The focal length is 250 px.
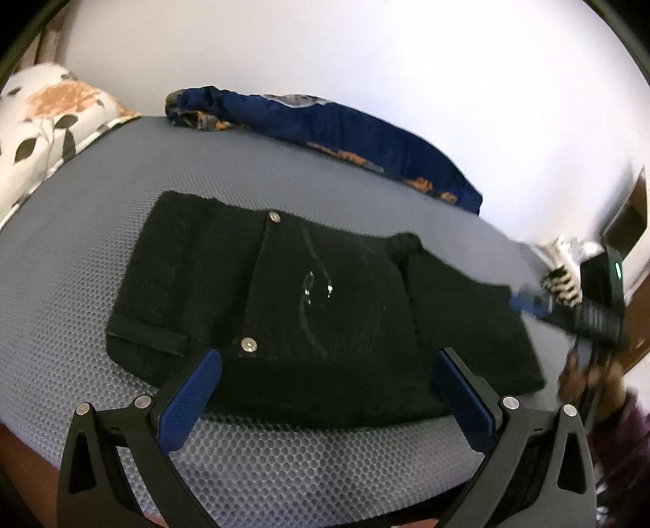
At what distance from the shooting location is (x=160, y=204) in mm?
158

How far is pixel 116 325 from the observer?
102 millimetres

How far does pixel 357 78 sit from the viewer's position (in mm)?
438

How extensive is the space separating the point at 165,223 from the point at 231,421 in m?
0.14

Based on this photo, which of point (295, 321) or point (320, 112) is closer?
point (295, 321)

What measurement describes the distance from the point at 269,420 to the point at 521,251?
998mm

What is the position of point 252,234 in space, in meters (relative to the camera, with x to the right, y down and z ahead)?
(-0.058, -0.032, 0.192)

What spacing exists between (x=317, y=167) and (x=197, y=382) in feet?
1.37

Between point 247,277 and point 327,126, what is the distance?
39.1 centimetres

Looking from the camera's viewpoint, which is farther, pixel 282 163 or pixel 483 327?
pixel 282 163

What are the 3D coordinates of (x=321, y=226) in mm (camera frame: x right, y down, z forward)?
(-4, -45, 236)

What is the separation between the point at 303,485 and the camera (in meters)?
0.11

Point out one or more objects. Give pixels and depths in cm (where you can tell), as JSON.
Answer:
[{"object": "flowered pillow", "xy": [49, 118]}, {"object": "dark blue flowered blanket", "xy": [345, 134], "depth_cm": 44.4}, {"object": "grey mattress", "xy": [284, 455], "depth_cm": 12.3}]

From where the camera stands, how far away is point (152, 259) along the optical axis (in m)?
0.14

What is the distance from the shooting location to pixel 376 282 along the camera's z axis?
25.6 cm

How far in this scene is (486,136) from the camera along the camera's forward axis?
20.77 inches

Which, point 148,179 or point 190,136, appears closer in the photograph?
point 148,179

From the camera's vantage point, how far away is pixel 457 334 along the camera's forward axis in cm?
25.9
